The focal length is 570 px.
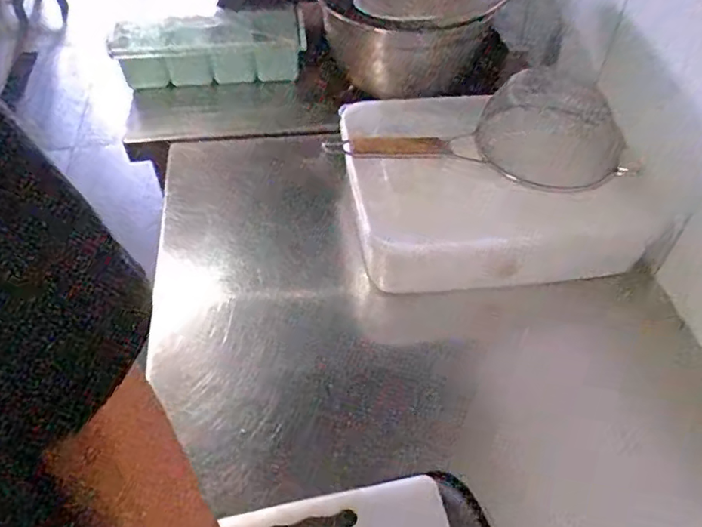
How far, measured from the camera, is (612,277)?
66.8 cm

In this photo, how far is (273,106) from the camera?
91.0cm

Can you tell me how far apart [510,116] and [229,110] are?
0.437 m

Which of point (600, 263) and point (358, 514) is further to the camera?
point (600, 263)

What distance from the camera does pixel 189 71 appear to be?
87.9cm

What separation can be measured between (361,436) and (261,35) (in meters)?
0.618

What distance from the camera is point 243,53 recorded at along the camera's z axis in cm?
87.6

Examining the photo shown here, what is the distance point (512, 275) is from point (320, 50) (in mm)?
478

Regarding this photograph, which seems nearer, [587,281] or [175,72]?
[587,281]

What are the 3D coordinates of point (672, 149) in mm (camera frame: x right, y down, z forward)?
(395, -141, 697)

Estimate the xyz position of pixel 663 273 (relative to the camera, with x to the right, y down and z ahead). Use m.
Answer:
(0.359, 0.012, 0.652)

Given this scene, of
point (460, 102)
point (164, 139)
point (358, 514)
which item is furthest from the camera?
point (164, 139)

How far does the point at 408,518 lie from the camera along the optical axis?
475 mm

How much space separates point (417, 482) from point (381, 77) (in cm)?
61.3

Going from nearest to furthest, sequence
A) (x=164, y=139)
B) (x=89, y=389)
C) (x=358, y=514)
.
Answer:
(x=89, y=389) < (x=358, y=514) < (x=164, y=139)

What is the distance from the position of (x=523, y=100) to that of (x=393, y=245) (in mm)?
295

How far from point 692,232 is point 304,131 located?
0.521 meters

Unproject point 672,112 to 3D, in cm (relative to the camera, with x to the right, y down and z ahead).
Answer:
(39.5, -18.5, 69.5)

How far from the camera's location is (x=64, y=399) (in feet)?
1.074

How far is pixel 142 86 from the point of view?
0.876 meters

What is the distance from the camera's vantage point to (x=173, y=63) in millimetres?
867

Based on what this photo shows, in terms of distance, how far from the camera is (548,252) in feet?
2.116
